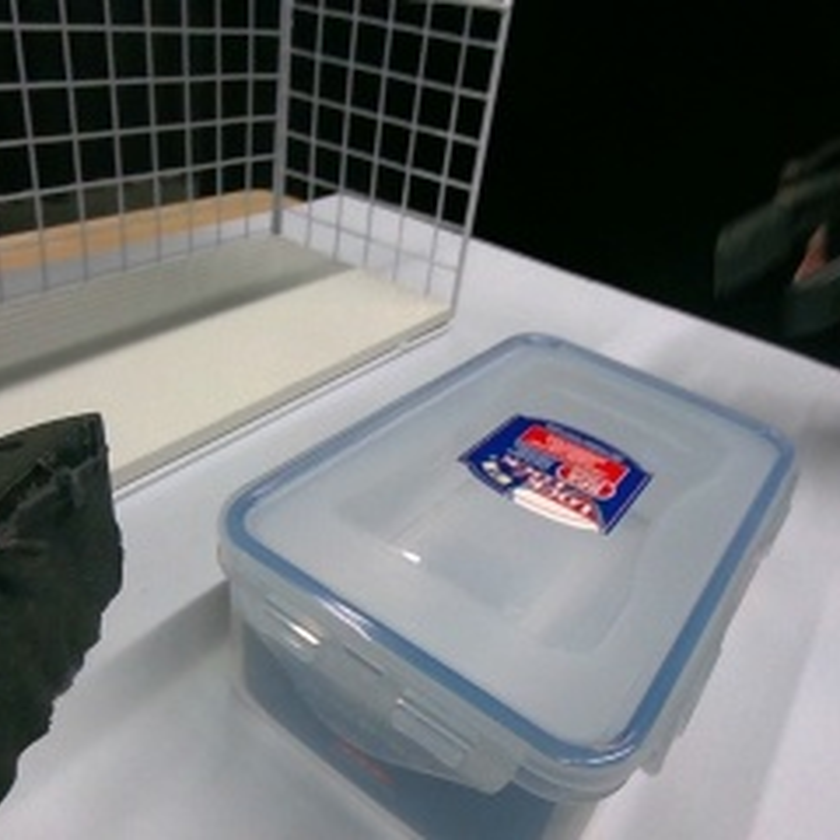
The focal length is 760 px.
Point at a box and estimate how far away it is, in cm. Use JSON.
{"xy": [516, 526], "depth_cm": 21.2}
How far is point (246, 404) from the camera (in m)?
0.353
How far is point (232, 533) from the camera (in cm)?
19.8
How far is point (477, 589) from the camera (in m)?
0.190
